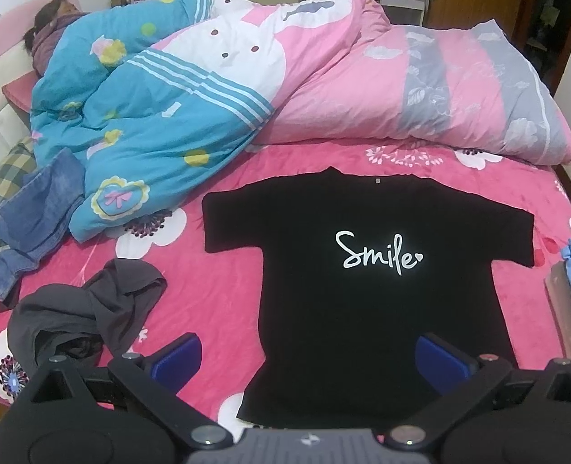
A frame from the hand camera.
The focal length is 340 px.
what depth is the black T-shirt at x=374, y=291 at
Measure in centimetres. Estimated at 58.6 cm.
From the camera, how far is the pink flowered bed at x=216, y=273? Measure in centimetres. I'd say 64.1 cm.
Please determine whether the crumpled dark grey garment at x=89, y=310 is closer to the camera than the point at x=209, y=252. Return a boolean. True
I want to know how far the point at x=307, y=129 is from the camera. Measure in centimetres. Depth: 81.5 cm.
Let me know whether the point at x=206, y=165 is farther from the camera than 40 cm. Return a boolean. True
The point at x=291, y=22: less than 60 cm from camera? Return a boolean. False
